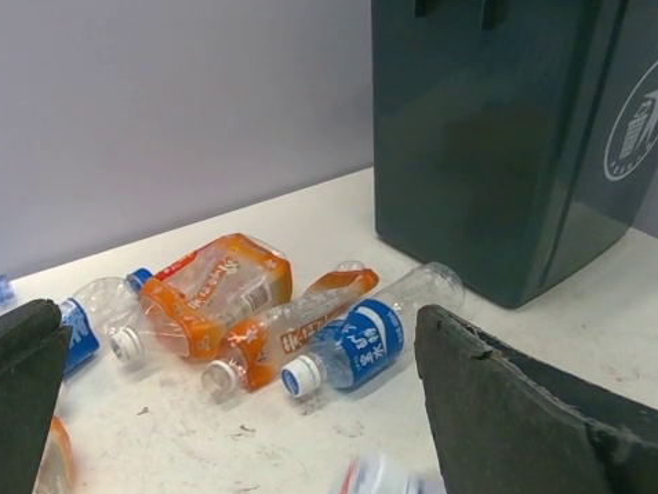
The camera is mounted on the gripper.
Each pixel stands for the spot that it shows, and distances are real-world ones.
Distance (the spot at pixel <392, 231>, the spot at pixel <559, 32>) = 31.6 centimeters
Distance (the spot at pixel <440, 324>, the spot at pixel <337, 347>) = 40.3 centimeters
Distance (the spot at pixel <482, 486>, the spot at pixel <545, 54>) = 46.5 centimeters
